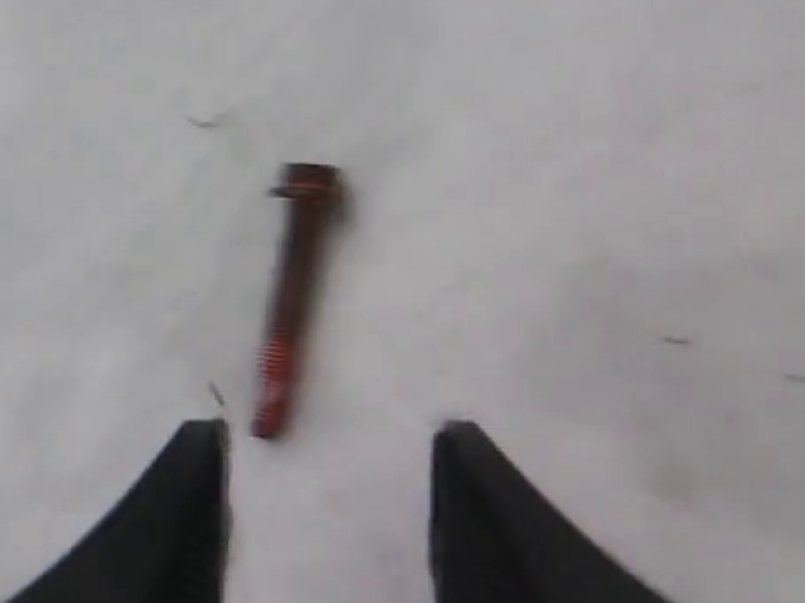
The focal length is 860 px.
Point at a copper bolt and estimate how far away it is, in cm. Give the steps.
Position in the image: (312, 186)
Edge pixels: (290, 407), (309, 164)
Apparent size = sqrt((309 - 290)**2 + (407 - 164)**2) = 244 px
Real size ~ 6.1 cm
Distance = focal length * real size / apparent size = 860 * 6.1 / 244 = 21.5 cm
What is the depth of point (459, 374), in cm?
19.7
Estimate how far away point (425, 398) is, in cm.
20.1
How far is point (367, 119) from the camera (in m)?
0.20
